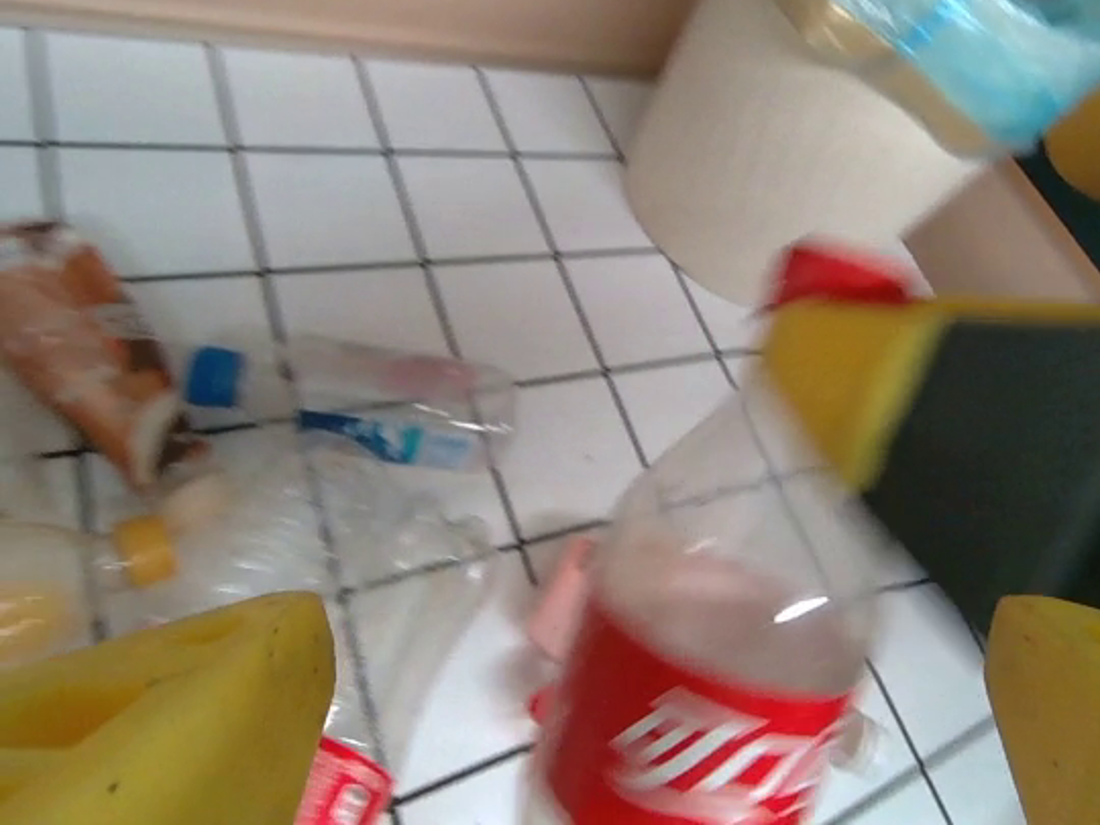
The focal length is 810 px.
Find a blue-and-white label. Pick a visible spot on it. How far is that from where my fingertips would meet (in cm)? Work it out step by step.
Where the fingertips would meet: pixel (660, 634), depth: about 9.4 cm
Blue-and-white label: pixel (396, 443), depth: about 41.5 cm
Forward = object depth - fingertip depth = 41.5 - 9.4 = 32.1 cm
Right of the fingertips: about -13.1 cm
Down from the fingertips: about 1.9 cm
Total distance = sqrt(forward^2 + right^2 + down^2) = sqrt(32.1^2 + (-13.1)^2 + 1.9^2) = 34.7 cm
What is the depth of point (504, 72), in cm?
68.2
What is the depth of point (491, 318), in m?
0.537
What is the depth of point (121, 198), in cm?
46.6
